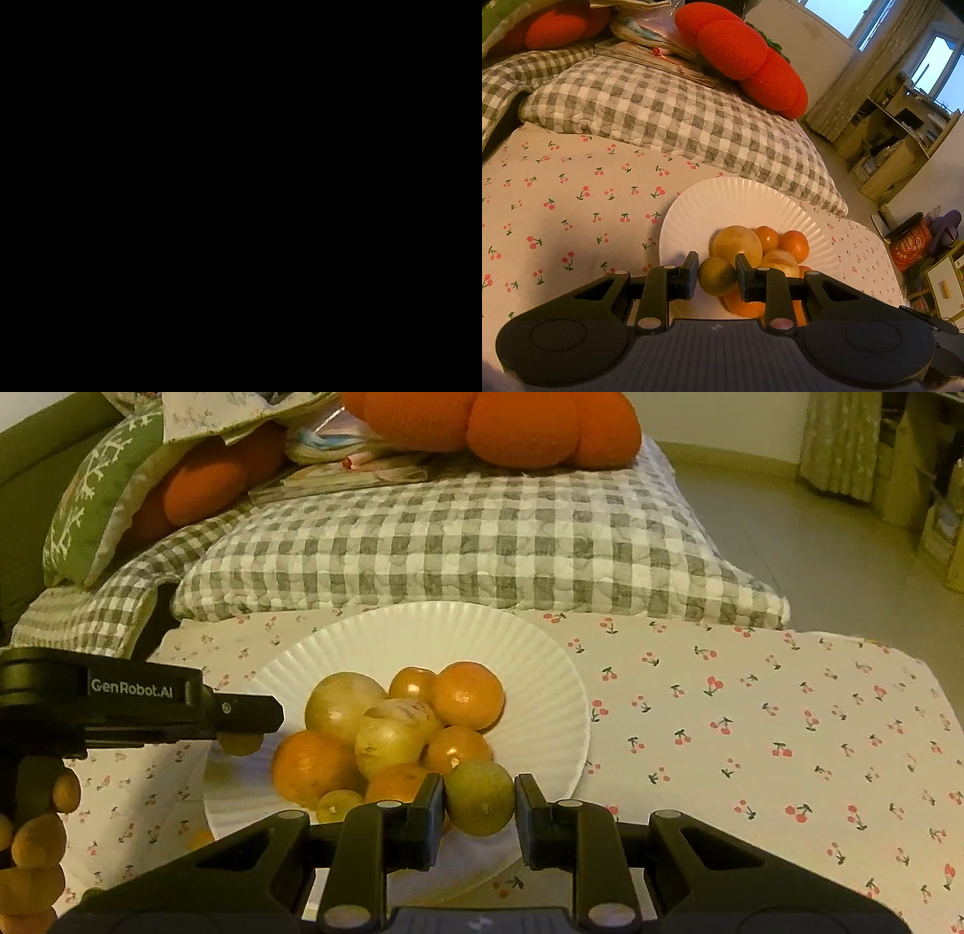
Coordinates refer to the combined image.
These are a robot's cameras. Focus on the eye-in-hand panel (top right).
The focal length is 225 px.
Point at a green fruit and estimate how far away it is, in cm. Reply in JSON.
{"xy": [717, 277], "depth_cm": 13.7}
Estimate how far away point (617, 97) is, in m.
0.244
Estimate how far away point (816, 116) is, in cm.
193.3
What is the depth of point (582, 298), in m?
0.071
